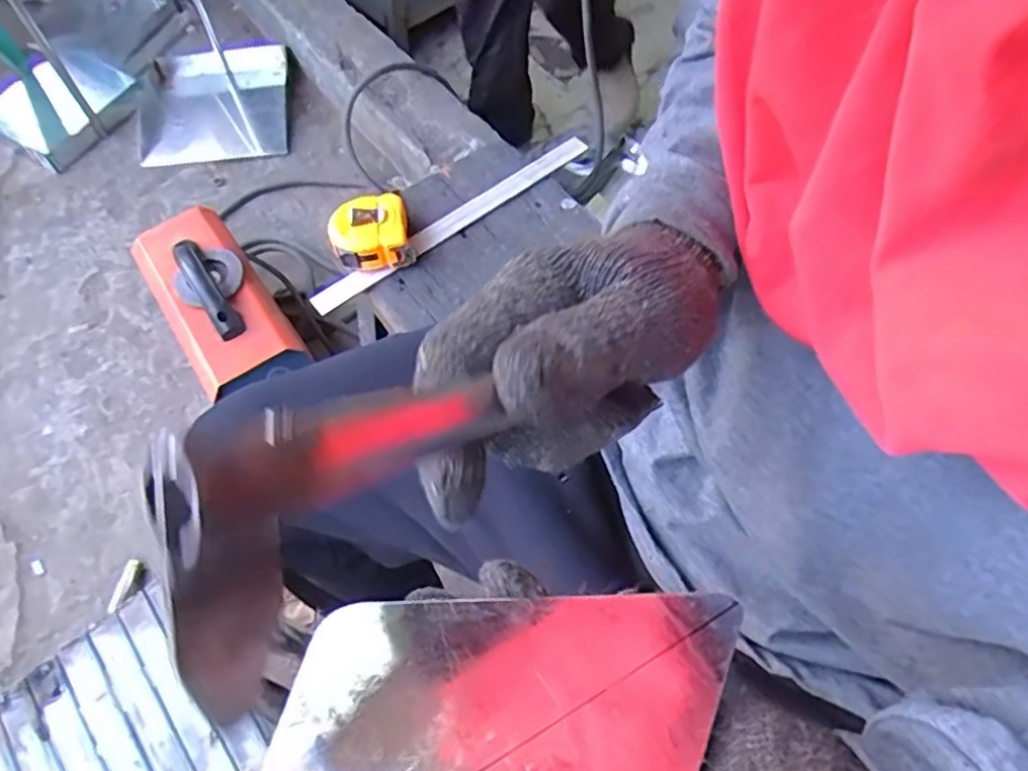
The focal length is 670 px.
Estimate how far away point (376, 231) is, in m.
0.676
